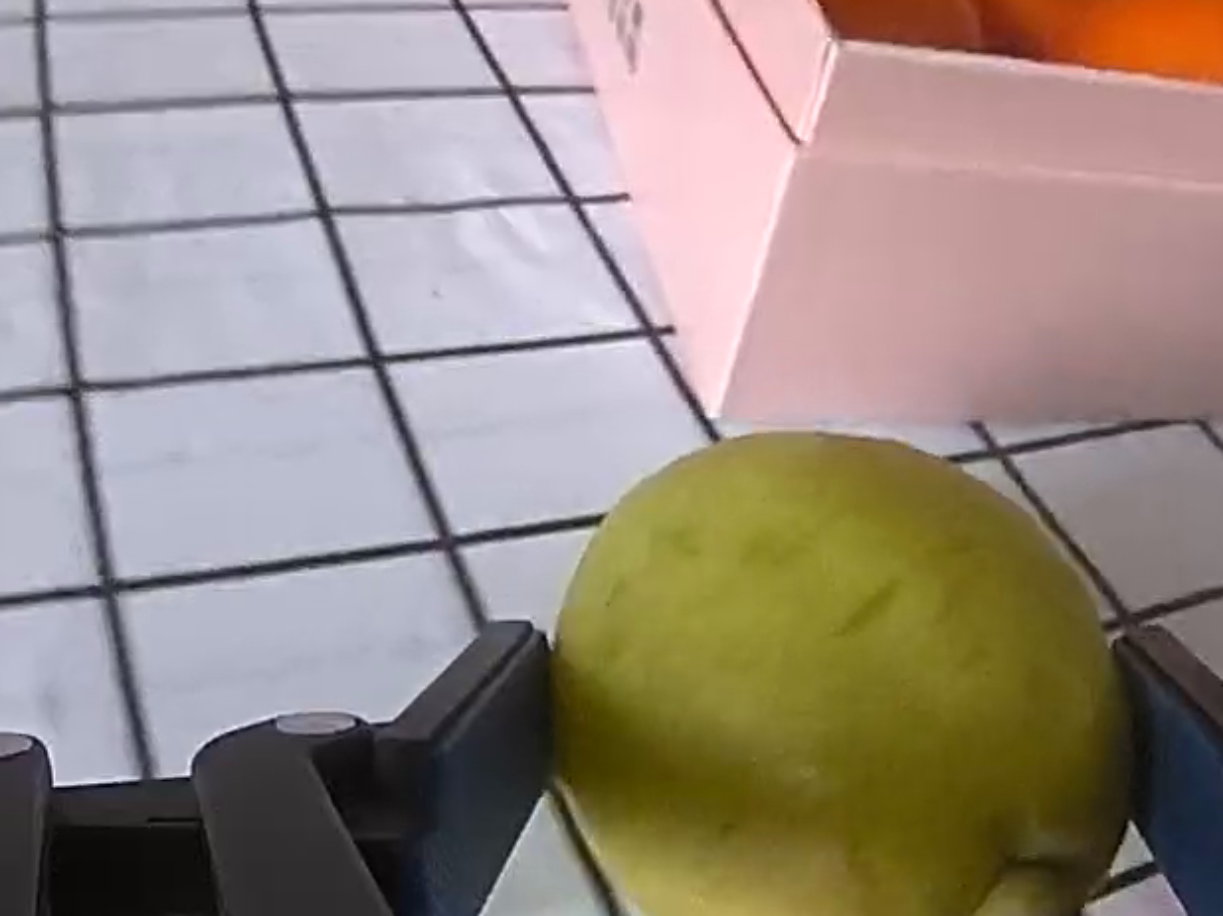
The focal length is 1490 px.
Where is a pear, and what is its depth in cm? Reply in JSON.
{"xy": [842, 744], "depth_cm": 11.5}
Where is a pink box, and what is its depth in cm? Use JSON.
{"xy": [1132, 262], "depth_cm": 23.7}
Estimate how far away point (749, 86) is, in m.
0.221
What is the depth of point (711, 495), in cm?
13.4
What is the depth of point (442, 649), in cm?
18.3
